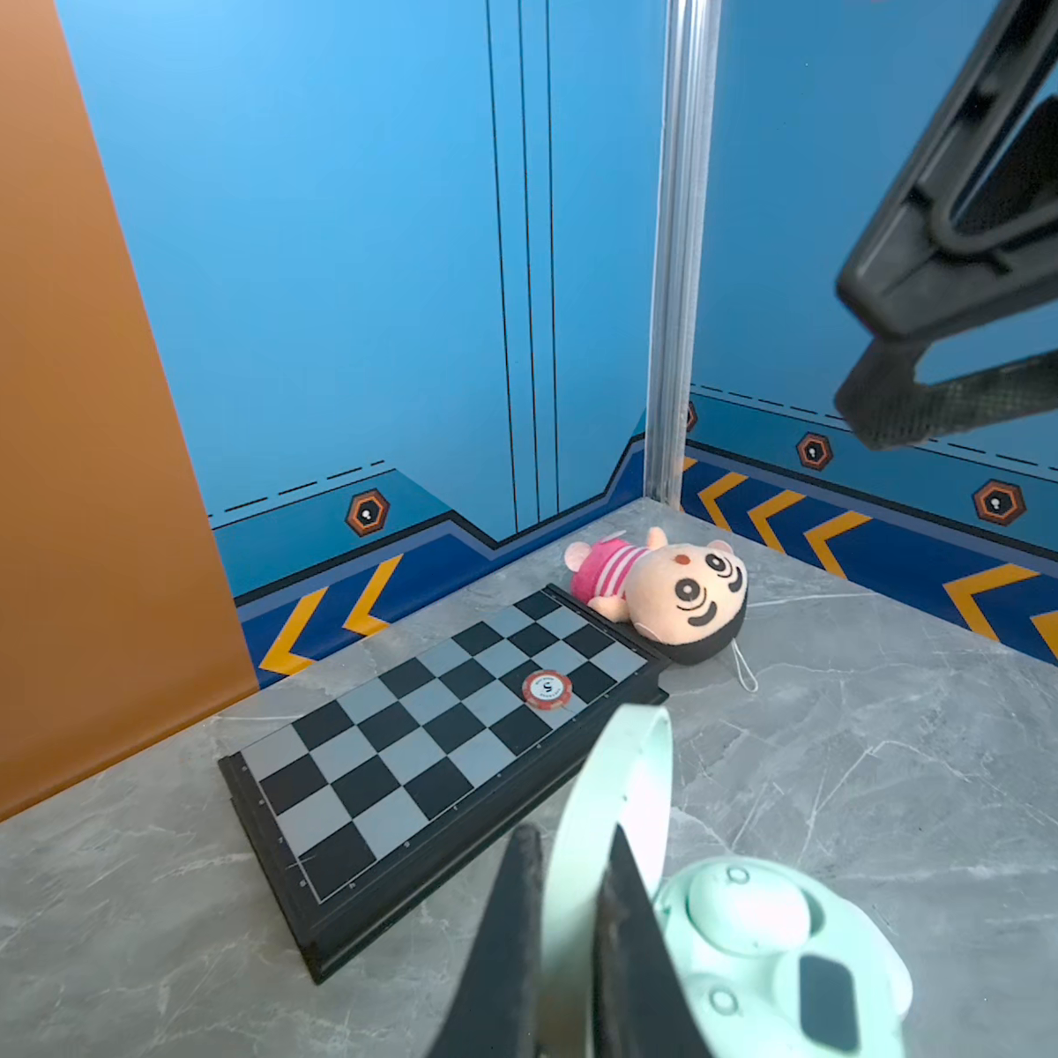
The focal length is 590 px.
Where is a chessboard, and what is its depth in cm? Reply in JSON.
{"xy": [386, 787], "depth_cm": 40.3}
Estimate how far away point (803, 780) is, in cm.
45.0
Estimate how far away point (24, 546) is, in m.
0.411
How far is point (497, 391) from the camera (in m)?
0.665
